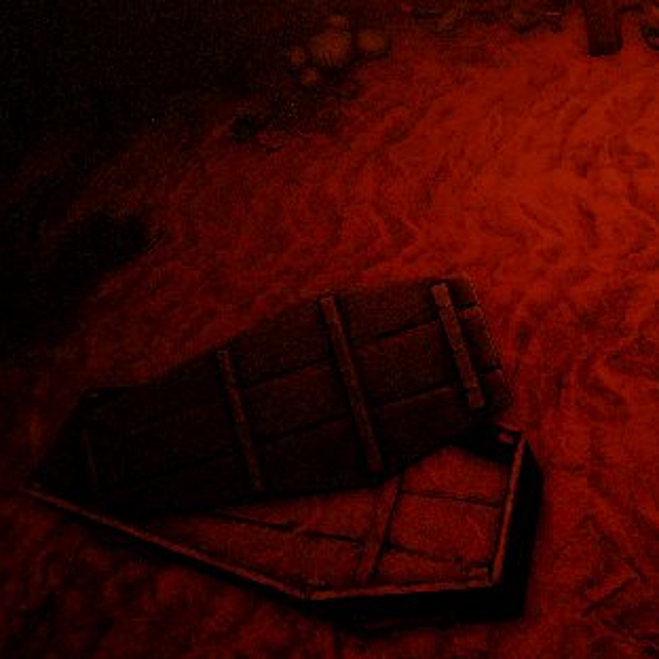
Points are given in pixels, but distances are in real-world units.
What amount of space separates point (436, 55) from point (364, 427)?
3001 millimetres

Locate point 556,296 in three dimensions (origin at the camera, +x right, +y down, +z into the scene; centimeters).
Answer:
(101, -15, 289)

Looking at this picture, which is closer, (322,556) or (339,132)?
(322,556)

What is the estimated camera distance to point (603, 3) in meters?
3.44

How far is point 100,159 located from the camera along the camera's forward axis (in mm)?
5367

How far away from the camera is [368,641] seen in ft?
8.10

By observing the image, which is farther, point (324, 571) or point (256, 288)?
point (256, 288)

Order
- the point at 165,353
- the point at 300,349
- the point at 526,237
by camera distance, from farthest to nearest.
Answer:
the point at 165,353 → the point at 526,237 → the point at 300,349

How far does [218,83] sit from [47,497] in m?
3.53

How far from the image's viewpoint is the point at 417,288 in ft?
7.71

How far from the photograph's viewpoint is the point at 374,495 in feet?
8.98

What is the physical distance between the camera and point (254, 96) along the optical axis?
503 cm

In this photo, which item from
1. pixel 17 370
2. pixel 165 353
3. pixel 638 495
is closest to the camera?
pixel 638 495

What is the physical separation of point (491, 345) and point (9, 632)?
7.45 ft

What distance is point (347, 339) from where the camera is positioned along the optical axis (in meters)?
2.52

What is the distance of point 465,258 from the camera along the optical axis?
324cm

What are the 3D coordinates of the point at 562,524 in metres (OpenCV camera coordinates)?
(0.81, 0.66, 2.35)

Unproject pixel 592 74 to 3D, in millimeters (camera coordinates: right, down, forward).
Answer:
(1554, -1508, 3645)

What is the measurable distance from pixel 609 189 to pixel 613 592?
1.81 m

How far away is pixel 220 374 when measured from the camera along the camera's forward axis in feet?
9.26

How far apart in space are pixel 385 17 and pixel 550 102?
6.41ft

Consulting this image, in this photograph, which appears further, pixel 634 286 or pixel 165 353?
pixel 165 353

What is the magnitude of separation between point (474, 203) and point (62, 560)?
2421 mm
